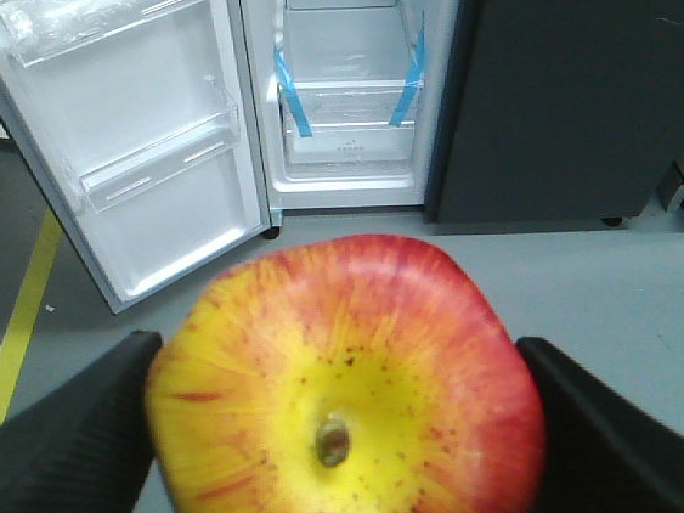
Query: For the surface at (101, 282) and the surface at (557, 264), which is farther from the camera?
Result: The surface at (557, 264).
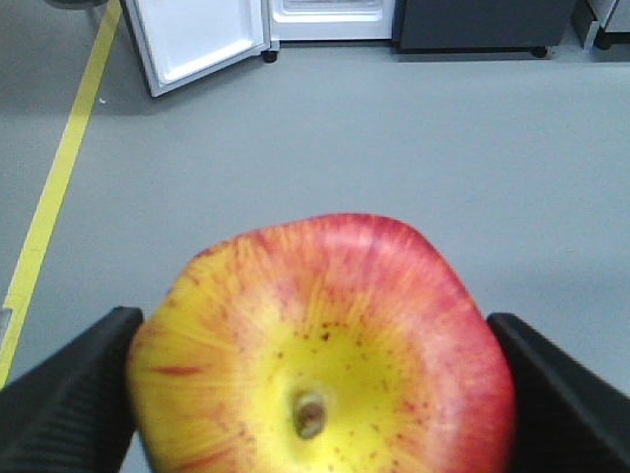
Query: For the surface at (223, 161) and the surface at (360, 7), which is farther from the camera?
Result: The surface at (360, 7).
